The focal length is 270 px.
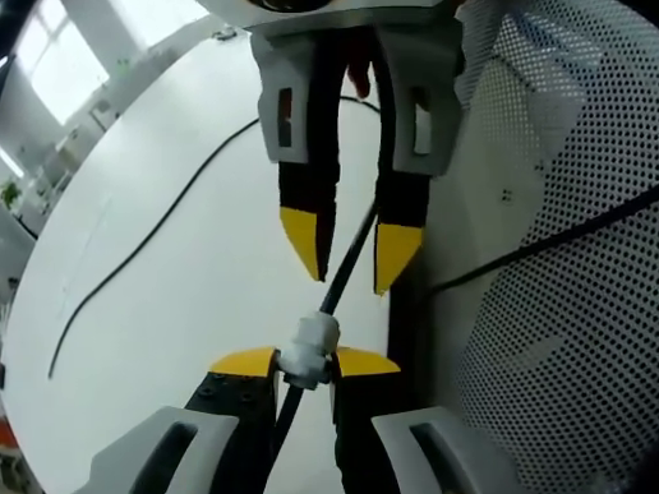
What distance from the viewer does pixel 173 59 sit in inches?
67.41

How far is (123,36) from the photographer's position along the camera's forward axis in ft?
4.42

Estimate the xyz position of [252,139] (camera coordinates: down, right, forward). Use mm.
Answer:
(-169, -120, 390)

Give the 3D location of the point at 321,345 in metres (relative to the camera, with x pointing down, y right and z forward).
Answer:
(0.039, -0.003, 0.103)

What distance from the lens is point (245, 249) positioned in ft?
0.92

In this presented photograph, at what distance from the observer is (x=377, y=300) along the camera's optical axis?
0.22m

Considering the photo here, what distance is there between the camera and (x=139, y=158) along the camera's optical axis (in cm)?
50.4

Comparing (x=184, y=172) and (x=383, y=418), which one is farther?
(x=184, y=172)

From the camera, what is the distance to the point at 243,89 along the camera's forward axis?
51.9cm

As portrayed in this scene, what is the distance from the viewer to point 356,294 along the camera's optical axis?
227mm

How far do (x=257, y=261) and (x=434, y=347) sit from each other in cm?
18.7

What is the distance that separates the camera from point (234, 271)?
269 mm

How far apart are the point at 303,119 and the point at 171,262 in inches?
11.07

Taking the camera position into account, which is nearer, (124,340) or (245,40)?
(124,340)

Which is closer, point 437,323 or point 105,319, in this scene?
point 437,323

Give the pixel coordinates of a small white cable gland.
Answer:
(310,344)

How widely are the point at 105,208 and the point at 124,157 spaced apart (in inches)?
8.15

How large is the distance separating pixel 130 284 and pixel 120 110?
1.26 metres
